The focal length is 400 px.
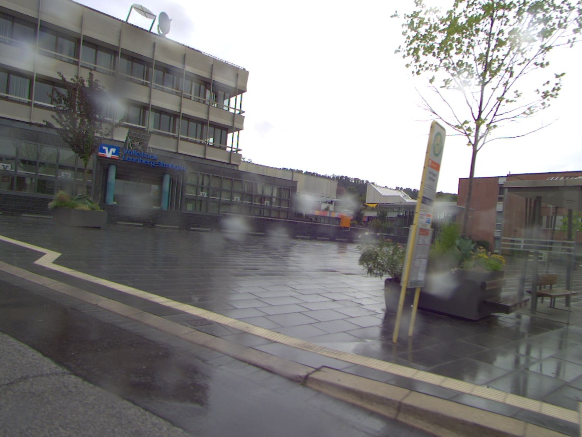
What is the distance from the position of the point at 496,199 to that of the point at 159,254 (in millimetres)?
47414

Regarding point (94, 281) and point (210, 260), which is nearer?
point (94, 281)

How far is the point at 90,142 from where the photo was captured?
18483 millimetres

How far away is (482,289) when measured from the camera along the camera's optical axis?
6834mm

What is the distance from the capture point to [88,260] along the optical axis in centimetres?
1005

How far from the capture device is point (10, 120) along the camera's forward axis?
1125 inches

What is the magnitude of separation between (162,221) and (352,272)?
14.9m

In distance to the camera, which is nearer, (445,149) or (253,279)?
(445,149)

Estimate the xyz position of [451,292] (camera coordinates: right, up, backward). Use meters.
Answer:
(3.01, -1.34, -7.14)

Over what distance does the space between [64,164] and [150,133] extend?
917 centimetres

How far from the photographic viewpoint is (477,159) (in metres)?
7.71

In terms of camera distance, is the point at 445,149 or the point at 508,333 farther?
the point at 508,333

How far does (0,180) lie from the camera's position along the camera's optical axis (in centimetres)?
2517

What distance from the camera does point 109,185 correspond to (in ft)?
95.1

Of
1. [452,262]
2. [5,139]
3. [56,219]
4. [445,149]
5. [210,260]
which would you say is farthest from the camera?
[5,139]

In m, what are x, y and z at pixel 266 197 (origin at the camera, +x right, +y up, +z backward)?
(-2.15, 1.79, -36.16)

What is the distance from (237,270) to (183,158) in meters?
24.6

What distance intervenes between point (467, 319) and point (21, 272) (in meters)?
8.50

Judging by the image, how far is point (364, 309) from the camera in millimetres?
7306

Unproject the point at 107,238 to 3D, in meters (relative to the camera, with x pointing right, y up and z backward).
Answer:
(-6.75, -0.74, -15.53)

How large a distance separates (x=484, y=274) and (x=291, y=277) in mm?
5062

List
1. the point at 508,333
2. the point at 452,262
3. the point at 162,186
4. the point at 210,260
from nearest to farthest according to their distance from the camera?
the point at 508,333
the point at 452,262
the point at 210,260
the point at 162,186

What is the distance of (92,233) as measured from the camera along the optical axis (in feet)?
59.8
